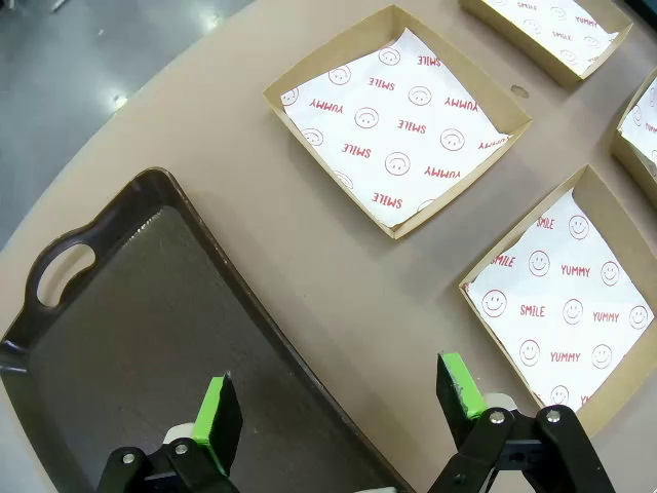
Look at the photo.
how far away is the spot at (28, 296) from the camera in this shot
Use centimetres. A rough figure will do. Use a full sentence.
From where the picture was taken, the spot at (28, 296) is about 26 centimetres away.
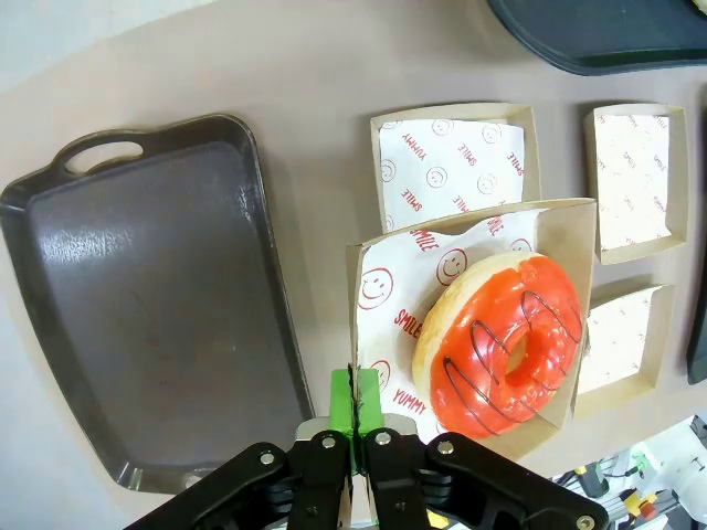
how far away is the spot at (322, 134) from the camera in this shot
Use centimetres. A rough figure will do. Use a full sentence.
From where the picture was taken, the spot at (322, 134) is about 31 centimetres away.
